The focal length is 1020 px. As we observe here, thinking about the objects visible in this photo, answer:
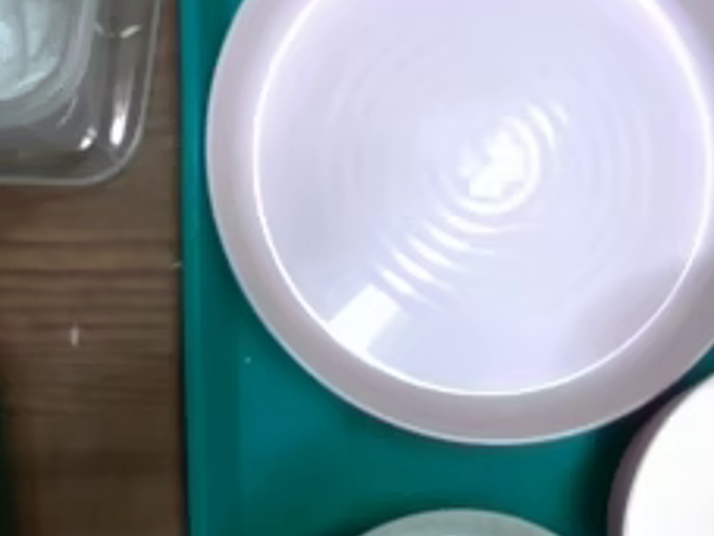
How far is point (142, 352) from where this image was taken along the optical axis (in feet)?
1.10

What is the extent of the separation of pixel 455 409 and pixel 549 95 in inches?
4.31

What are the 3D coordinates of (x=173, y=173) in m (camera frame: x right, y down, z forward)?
(-0.060, -0.030, 0.341)

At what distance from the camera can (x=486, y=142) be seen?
0.34 meters

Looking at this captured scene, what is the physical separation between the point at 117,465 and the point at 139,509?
0.053ft

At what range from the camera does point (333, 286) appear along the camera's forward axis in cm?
33.4

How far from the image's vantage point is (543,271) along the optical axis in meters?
0.34

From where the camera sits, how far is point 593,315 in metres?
0.34

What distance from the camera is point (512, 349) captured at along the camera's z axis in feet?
1.11

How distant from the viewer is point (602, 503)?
343 millimetres

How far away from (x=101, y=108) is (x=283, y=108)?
5.8 centimetres

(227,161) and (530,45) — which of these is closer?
(227,161)

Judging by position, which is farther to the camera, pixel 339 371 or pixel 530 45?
pixel 530 45

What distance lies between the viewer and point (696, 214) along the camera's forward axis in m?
0.35

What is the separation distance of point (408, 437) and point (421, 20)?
0.14 meters

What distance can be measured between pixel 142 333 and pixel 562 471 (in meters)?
0.15

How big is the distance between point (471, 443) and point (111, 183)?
144 millimetres

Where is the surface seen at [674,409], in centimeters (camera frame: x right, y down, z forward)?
(9.8, 4.4, 31.0)

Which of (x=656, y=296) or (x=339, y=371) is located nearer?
(x=339, y=371)

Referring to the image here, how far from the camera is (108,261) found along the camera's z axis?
33.6cm

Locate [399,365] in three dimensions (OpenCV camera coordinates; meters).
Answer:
(0.014, 0.032, 0.334)
